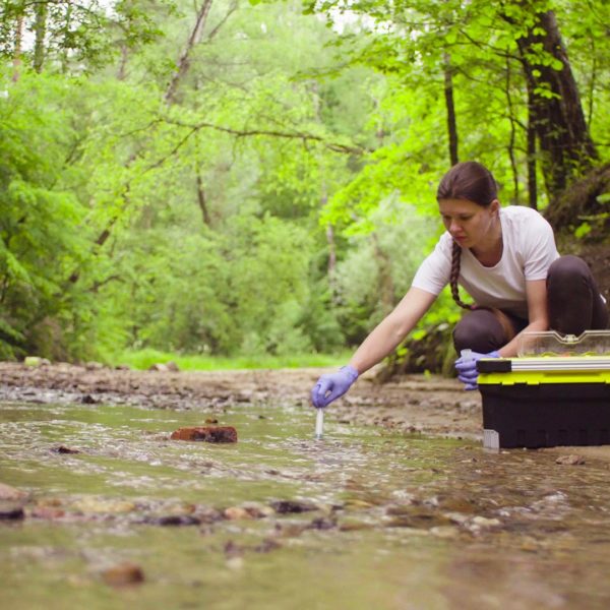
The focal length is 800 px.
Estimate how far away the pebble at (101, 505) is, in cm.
173.7
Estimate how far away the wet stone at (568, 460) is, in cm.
306.2
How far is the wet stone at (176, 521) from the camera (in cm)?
164.2
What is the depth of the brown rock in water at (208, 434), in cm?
336.5
